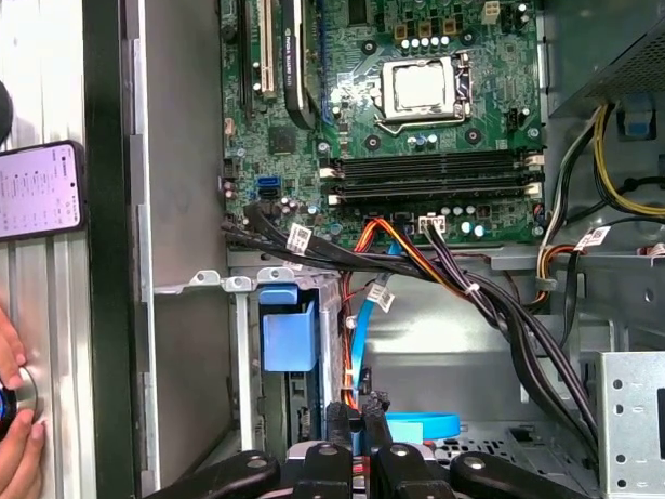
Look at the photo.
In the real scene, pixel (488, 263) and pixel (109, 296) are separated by 259 millimeters, point to point.
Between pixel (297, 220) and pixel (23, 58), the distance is 304 millimeters.
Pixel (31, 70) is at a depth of 387 millimeters.
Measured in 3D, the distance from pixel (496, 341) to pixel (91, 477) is 371 millimeters.
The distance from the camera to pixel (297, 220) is 335 millimeters.
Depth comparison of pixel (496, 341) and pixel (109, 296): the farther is pixel (496, 341).
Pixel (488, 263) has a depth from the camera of 328 millimeters.
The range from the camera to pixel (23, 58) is 388 millimeters.
